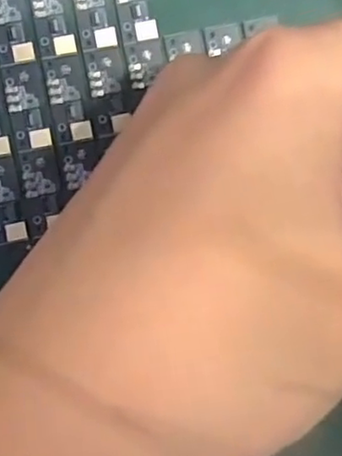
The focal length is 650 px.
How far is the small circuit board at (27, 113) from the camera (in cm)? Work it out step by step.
Edge pixels: (19, 64), (36, 151)
True size ≈ 2.5 cm
Size in pixels = √((36 − 19)² + (151 − 64)²) = 89 px
Depth = focal length × true size / size in pixels = 650 × 2.5 / 89 = 18.3 cm
